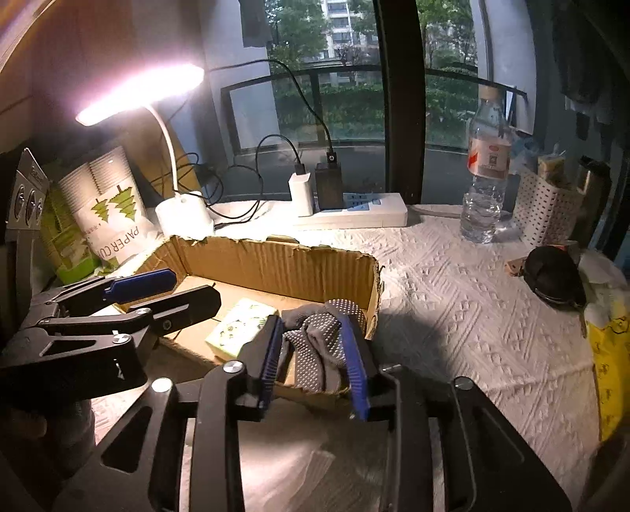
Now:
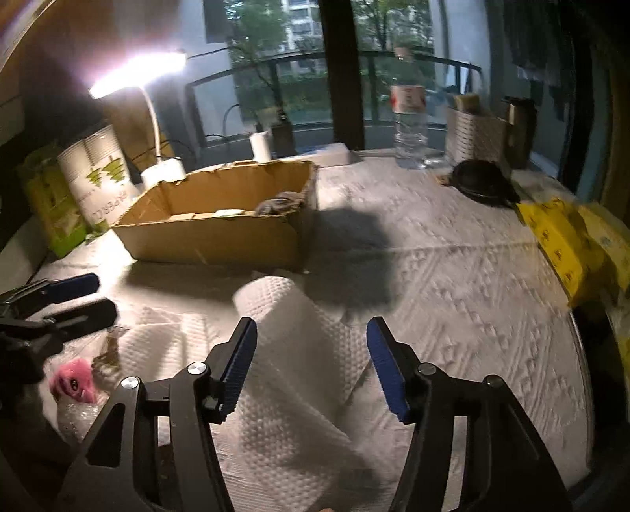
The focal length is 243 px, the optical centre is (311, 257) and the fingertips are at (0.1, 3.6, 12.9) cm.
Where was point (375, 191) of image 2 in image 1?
[440, 283]
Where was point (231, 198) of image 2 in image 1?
[261, 277]
